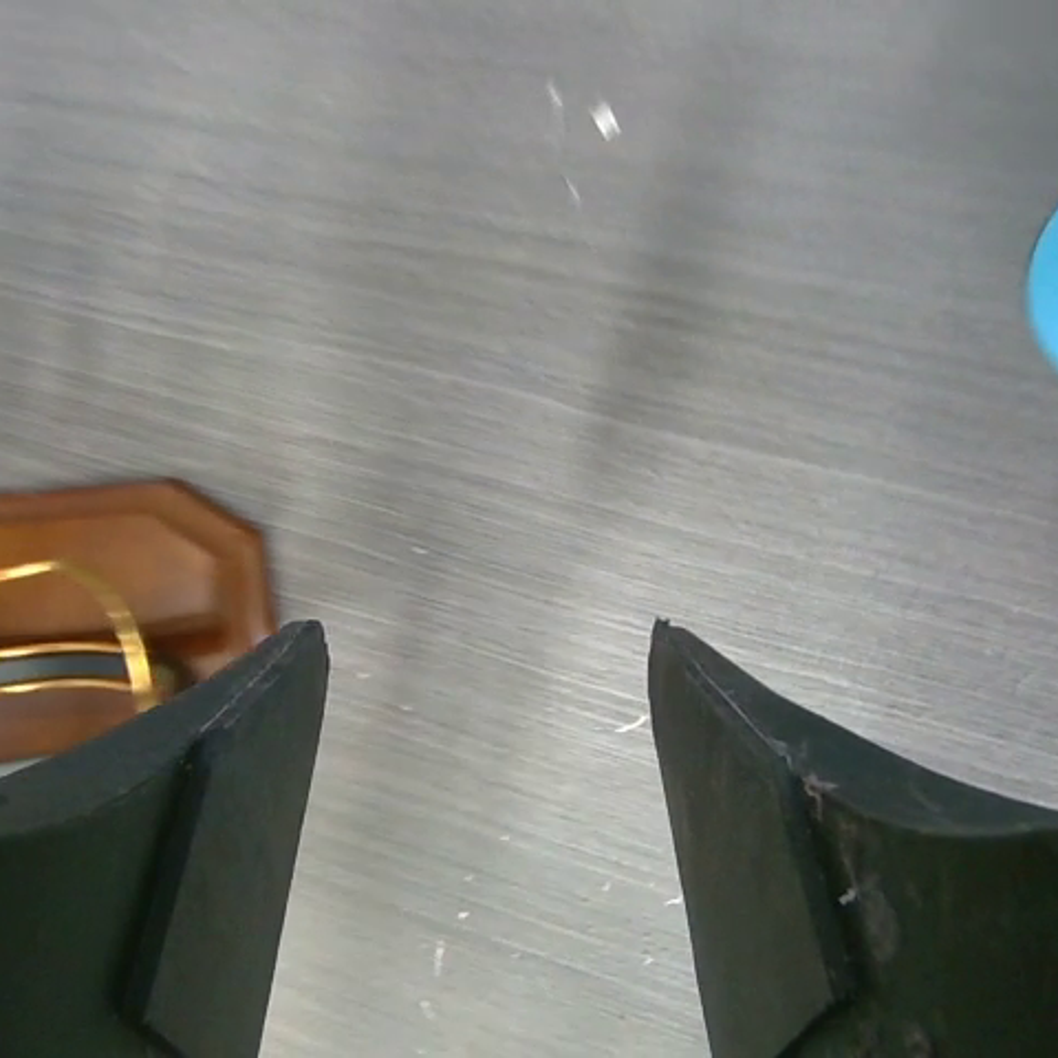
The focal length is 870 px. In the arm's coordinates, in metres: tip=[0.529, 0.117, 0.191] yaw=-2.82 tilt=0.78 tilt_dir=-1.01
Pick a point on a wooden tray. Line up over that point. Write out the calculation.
Wooden tray: pixel (179, 556)
Going straight down, the gripper lands at: (597, 534)
Offset right in the picture ≈ -0.163 m
Offset up in the picture ≈ -0.012 m
Picture right, in the arm's axes = (cos(yaw), sin(yaw)) = (cos(-2.82), sin(-2.82)) = (-0.949, -0.316)
Picture up, in the arm's axes = (-sin(yaw), cos(yaw)) = (0.316, -0.949)
Move = offset right * picture right + offset up * picture up = -0.163 * (-0.949, -0.316) + (-0.012) * (0.316, -0.949) = (0.151, 0.063) m
New position = tip + move = (0.529, 0.117) + (0.151, 0.063) = (0.680, 0.180) m
Length of the move = sqrt(0.151^2 + 0.063^2) = 0.164 m
Lined up before the move (within 0.02 m)? 0.164 >= 0.02, so no
